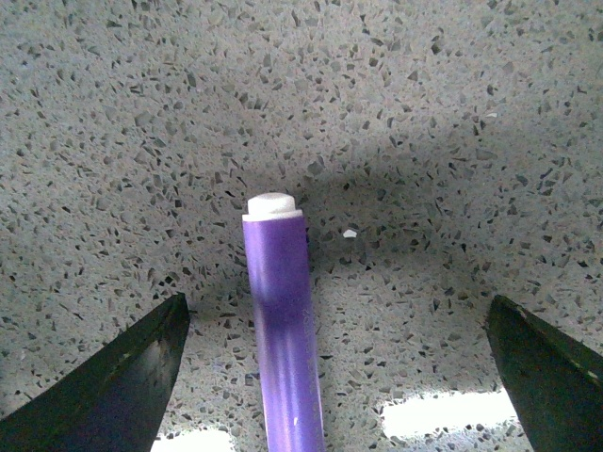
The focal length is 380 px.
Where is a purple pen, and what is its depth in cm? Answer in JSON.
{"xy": [273, 225], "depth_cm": 9.1}
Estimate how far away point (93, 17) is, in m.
0.102
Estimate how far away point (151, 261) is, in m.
0.106
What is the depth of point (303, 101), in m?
0.101
